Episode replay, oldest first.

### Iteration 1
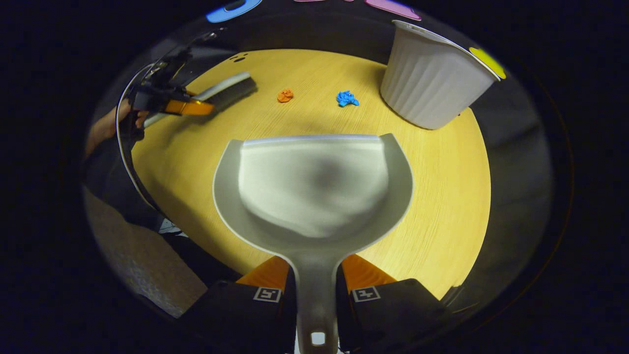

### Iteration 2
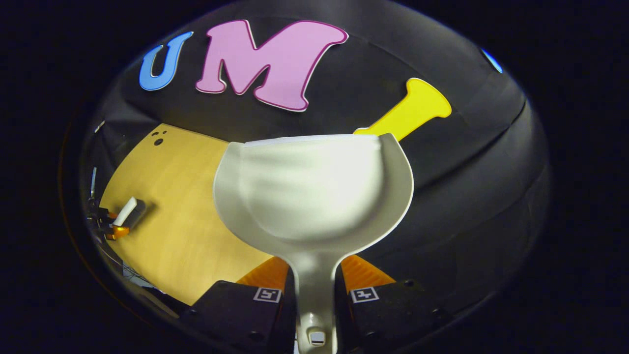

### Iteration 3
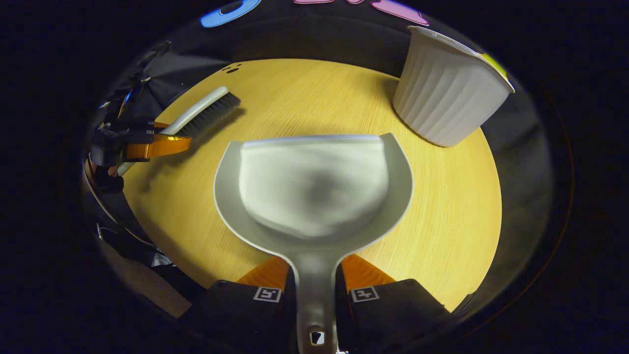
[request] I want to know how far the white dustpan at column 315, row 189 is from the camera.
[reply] 0.174m
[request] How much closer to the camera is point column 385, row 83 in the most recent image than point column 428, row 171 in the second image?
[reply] 0.083m
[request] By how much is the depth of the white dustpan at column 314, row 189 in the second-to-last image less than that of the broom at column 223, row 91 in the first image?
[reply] 0.066m
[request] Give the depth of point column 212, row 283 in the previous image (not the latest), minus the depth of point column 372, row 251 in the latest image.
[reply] 0.049m
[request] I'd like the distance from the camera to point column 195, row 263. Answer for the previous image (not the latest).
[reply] 0.227m
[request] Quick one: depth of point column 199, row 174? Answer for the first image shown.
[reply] 0.248m
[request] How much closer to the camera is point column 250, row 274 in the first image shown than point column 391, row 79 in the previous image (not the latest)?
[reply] 0.113m
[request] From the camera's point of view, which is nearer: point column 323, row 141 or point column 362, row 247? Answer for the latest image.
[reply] point column 362, row 247
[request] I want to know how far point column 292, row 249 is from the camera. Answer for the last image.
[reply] 0.128m
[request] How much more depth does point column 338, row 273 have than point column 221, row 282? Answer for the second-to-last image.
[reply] 0.031m
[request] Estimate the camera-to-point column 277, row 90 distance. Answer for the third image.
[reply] 0.282m
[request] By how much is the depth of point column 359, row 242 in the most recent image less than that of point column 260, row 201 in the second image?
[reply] 0.043m
